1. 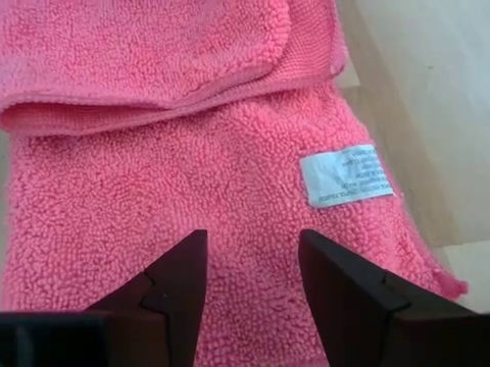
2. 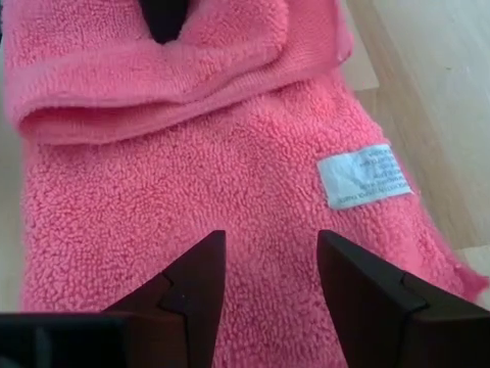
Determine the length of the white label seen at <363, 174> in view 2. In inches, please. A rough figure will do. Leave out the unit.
1
